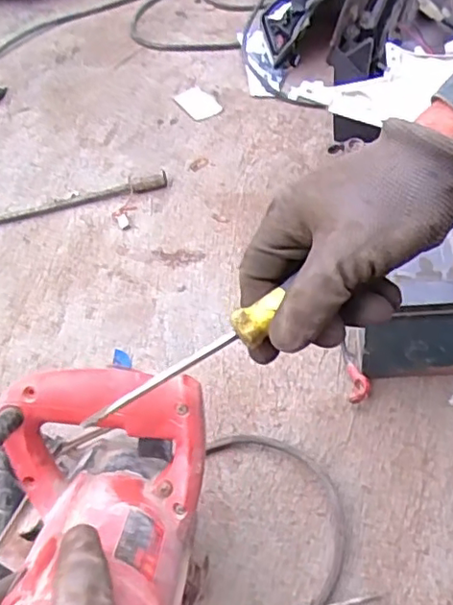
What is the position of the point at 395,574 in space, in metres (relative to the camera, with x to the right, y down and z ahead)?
(0.136, 0.218, 0.495)

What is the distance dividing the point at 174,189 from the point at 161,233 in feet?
0.215

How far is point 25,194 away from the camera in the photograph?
2.549 feet

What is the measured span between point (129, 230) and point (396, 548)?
0.442 metres

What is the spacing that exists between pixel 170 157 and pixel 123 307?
8.61 inches

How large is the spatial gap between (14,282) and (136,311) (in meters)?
0.159

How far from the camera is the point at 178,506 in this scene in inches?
16.34

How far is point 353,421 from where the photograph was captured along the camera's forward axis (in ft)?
1.851

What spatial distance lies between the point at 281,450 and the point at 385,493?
9.5 cm

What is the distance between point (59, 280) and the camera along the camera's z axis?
70.3cm

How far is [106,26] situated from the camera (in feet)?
2.998

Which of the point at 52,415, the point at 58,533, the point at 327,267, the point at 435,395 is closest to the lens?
the point at 327,267

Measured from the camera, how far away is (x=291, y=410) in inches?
23.03

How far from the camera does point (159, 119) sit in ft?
2.652

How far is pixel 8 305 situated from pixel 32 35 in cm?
47.6

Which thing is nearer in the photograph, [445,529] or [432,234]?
[432,234]

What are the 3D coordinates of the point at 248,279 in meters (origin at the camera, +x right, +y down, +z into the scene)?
(0.012, -0.013, 0.340)

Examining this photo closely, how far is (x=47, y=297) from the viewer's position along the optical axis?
2.275ft

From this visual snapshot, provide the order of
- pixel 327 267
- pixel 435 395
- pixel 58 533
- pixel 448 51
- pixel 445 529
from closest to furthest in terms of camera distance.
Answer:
pixel 327 267 → pixel 58 533 → pixel 445 529 → pixel 435 395 → pixel 448 51

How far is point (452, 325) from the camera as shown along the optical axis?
0.489 meters

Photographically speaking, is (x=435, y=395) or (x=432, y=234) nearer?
(x=432, y=234)

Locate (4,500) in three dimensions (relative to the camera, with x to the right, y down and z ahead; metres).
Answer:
(-0.187, 0.166, 0.518)

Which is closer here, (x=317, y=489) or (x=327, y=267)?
(x=327, y=267)
